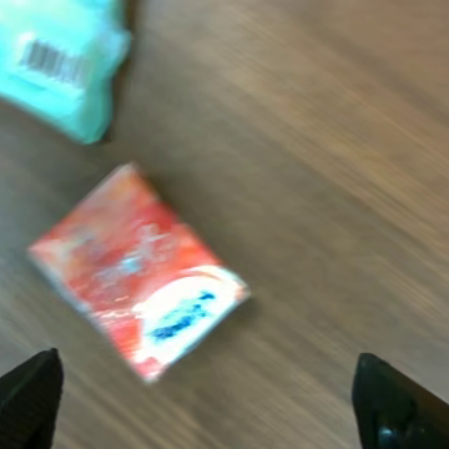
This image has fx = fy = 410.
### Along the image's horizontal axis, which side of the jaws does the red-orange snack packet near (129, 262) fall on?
left

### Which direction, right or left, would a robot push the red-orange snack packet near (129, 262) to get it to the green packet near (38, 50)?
left

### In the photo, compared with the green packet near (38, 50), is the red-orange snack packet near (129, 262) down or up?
down

